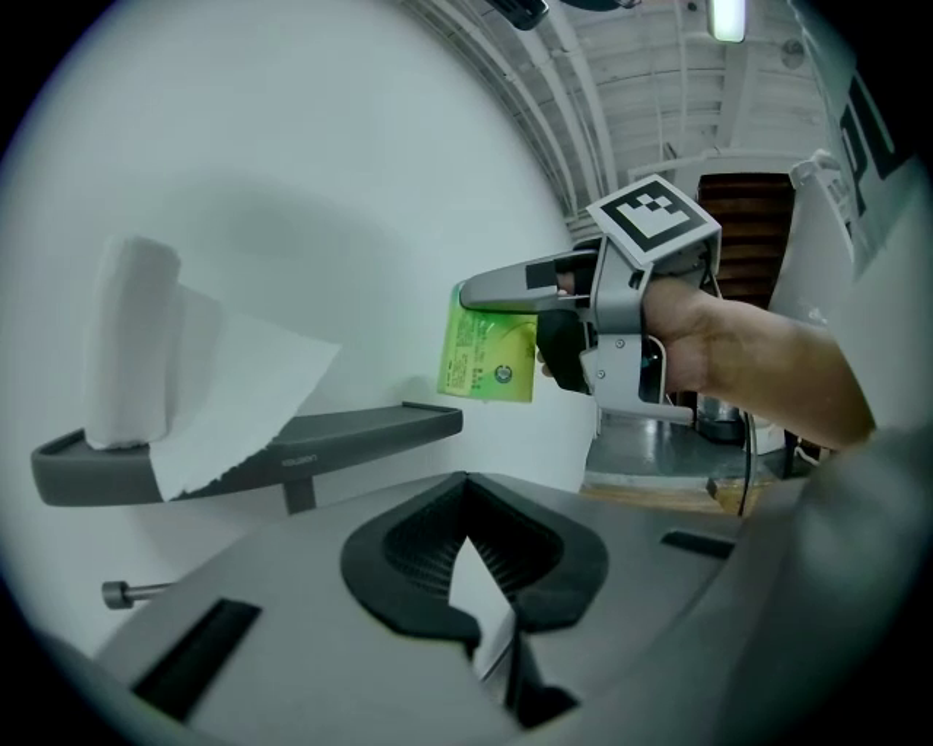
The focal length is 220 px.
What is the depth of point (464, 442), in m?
0.350
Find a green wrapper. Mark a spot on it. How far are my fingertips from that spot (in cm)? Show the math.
Where the fingertips would meet: at (483, 472), depth ≈ 11.0 cm
Green wrapper: at (487, 362), depth ≈ 17.2 cm
Forward = object depth - fingertip depth = 17.2 - 11.0 = 6.2 cm
Right of the fingertips ≈ 0.7 cm
Down from the fingertips ≈ -6.1 cm
Straight-line distance = √(forward² + right² + down²) = √(6.2² + 0.7² + (-6.1)²) = 8.7 cm
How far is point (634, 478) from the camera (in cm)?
144.2
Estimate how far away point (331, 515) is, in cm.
6.1
